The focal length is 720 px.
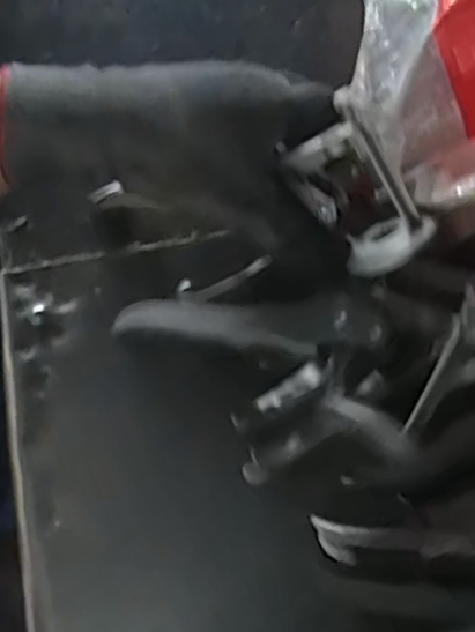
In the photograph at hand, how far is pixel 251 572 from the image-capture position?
1.064 ft

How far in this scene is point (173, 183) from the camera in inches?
11.13

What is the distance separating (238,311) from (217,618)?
0.131 metres

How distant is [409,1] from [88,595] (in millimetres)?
300

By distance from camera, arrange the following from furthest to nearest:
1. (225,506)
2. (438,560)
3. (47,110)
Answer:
(225,506) > (438,560) > (47,110)

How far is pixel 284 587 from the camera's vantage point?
319mm

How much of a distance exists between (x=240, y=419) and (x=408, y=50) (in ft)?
0.594

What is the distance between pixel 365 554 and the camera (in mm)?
312

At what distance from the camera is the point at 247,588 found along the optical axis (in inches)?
12.70

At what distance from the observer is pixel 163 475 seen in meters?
0.341

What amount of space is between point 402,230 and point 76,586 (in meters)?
0.212

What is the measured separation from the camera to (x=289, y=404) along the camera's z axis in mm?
334

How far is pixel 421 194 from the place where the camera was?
298mm

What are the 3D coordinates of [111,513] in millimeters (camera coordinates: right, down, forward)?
(-57, 89, 340)

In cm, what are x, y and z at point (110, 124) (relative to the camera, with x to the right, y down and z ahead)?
(-4.7, -7.1, 26.4)

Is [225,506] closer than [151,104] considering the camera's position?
No

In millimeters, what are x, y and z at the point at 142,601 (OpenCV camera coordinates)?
(-41, 124, 330)

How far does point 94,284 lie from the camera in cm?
36.5

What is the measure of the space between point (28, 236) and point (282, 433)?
16.8 centimetres

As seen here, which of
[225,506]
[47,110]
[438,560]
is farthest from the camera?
[225,506]

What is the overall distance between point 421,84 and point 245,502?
7.81 inches

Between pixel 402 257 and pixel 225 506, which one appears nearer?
pixel 402 257

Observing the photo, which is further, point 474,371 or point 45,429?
point 45,429
